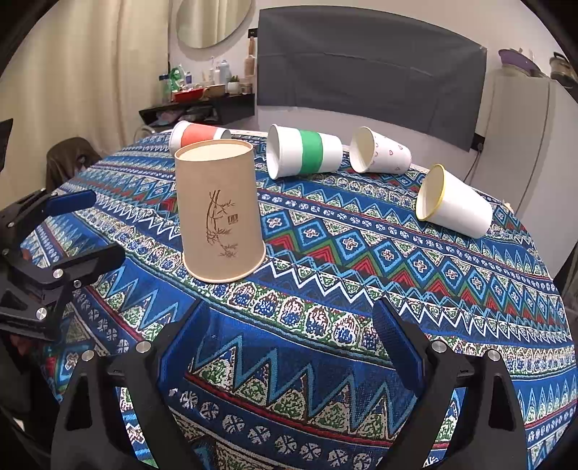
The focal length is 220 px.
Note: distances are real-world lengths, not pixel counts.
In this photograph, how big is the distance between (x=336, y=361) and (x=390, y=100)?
109.7 centimetres

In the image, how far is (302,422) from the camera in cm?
8.7

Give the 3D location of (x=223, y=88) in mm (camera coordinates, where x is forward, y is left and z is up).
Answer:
(839, 306, 719)

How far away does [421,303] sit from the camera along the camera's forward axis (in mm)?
148

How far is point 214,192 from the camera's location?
0.121m

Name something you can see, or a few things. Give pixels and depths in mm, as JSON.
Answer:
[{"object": "heart-print cup", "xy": [379, 152], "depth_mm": 289}, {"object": "yellow-rimmed cup", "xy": [452, 203], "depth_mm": 189}]

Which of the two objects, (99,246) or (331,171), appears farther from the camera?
(331,171)

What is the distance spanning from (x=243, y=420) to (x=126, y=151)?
0.622 meters

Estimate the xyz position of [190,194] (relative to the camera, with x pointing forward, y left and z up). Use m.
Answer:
(0.122, 0.058, 0.028)

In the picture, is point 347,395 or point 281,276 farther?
point 281,276

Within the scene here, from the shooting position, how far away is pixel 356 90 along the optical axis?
839 millimetres

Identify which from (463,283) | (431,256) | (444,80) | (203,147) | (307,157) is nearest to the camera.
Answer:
(203,147)

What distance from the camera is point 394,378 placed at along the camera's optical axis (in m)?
0.105

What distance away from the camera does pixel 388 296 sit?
153 mm

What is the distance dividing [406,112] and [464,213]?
3.005 feet

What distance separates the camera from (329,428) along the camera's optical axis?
0.276 ft

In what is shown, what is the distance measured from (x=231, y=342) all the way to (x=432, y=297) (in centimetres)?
15.8

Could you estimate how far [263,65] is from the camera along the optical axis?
0.910 metres
